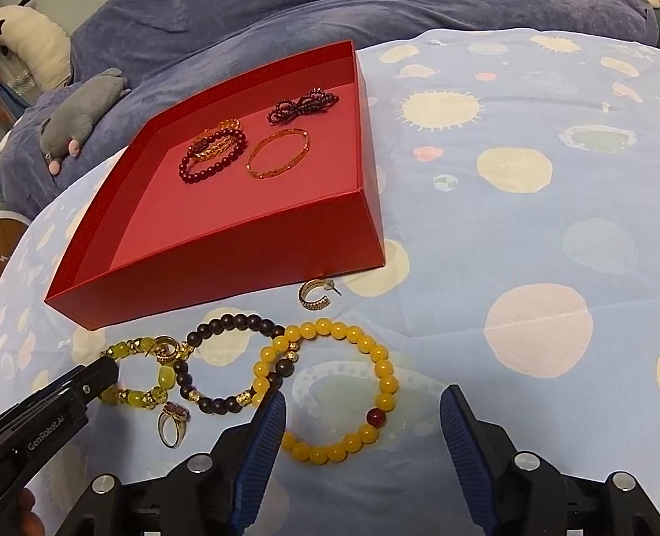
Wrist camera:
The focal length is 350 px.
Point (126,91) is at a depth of 108 cm.
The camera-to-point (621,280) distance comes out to 12 cm.
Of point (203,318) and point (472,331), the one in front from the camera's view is point (472,331).
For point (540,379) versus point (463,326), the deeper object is point (463,326).
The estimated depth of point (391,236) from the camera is 18 cm.
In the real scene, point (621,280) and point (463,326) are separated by 9 cm, point to point.
